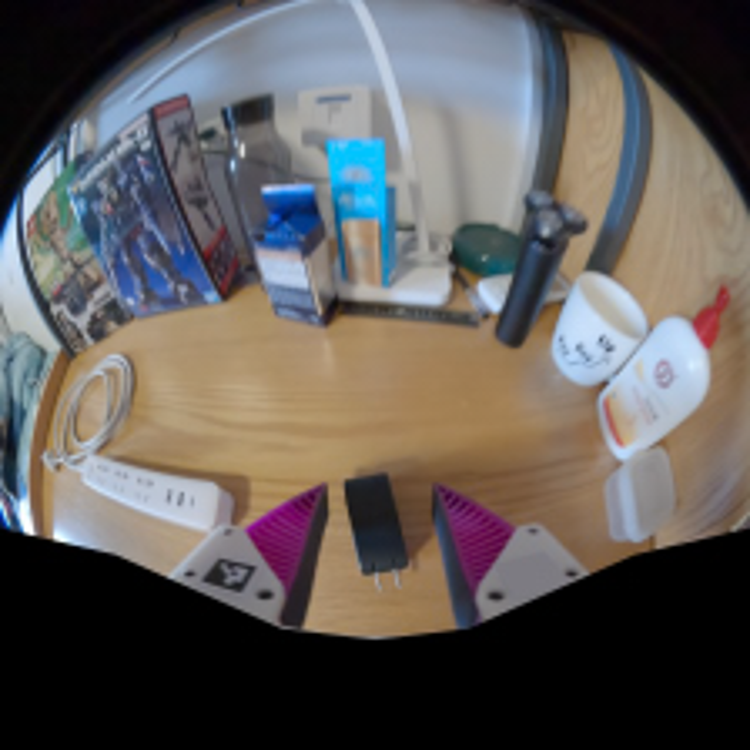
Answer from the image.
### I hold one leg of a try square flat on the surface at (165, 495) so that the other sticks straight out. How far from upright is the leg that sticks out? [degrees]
2

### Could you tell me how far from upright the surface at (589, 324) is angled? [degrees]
1

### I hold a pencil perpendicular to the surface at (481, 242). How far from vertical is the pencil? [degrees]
4

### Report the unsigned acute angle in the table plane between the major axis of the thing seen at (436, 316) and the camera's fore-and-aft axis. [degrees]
79

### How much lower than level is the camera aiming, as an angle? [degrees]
55

